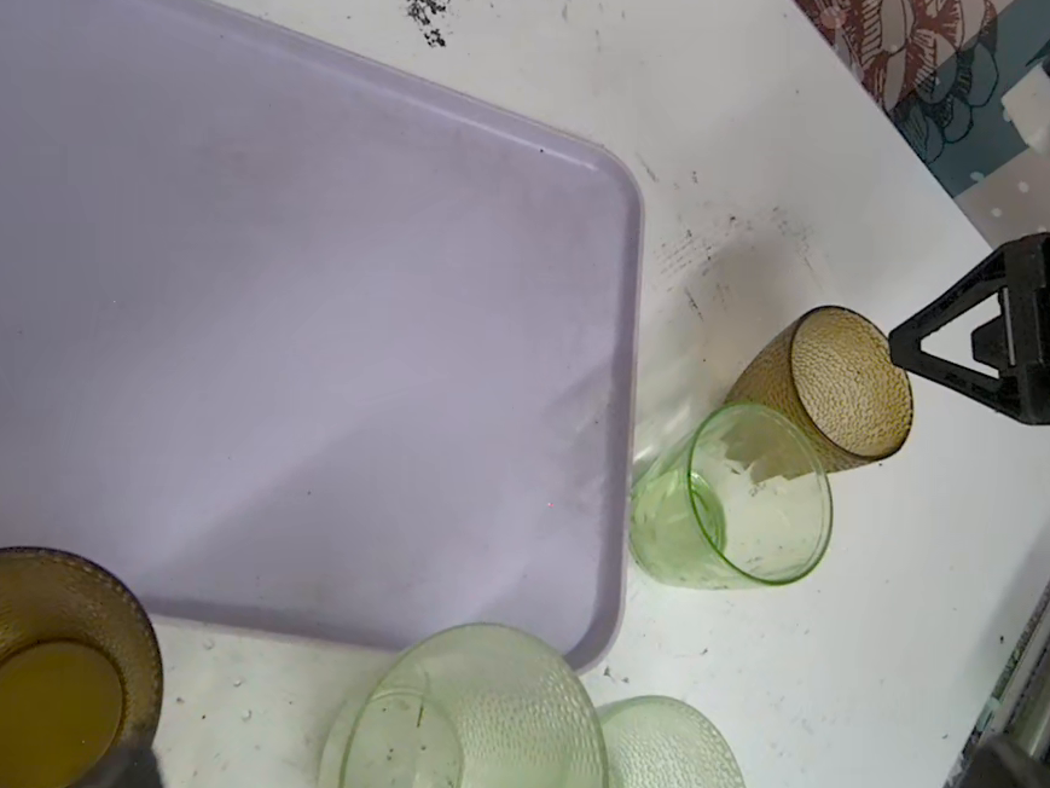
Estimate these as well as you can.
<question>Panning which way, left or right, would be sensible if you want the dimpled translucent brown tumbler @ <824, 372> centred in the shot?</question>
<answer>Right.</answer>
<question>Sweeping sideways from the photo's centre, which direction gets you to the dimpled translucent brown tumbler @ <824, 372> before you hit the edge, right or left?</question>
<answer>Right.</answer>
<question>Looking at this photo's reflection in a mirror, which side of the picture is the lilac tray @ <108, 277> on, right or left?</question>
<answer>Right.</answer>
